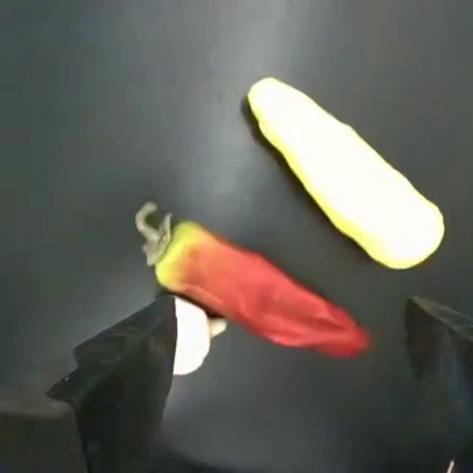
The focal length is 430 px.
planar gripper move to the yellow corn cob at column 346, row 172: 0.034 m right; 0.016 m up.
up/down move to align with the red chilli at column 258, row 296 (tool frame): 0.040 m down.
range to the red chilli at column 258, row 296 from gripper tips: 0.096 m.
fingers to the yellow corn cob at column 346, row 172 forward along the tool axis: 0.110 m.
